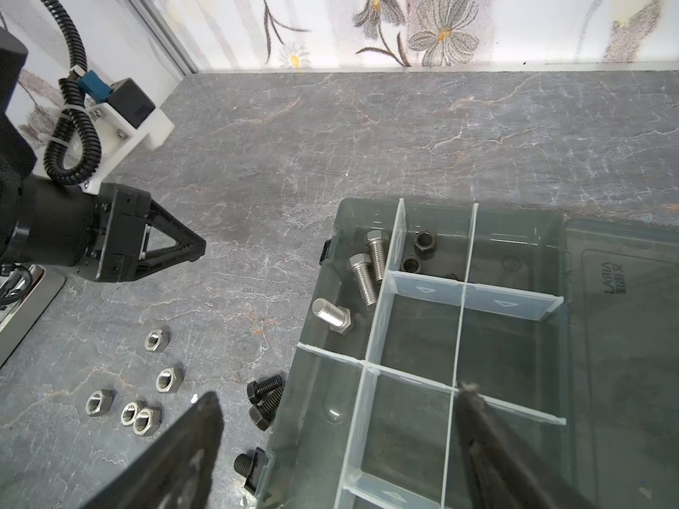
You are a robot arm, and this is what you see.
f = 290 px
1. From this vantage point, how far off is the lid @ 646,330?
0.228 m
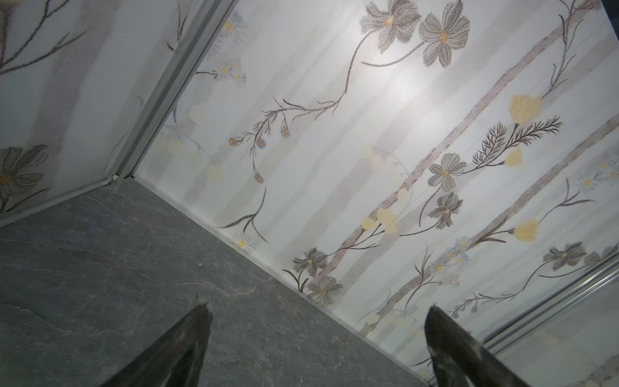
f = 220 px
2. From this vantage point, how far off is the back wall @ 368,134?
0.522 m
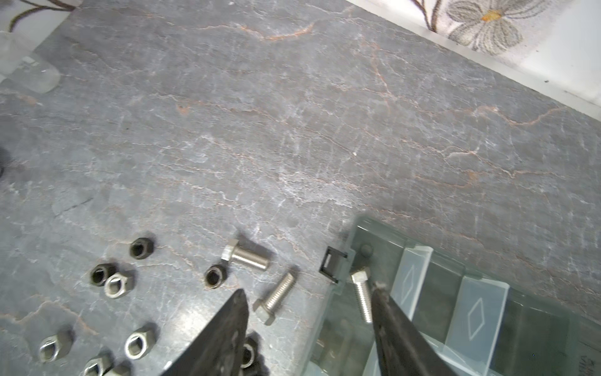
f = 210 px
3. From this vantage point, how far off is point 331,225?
0.244 m
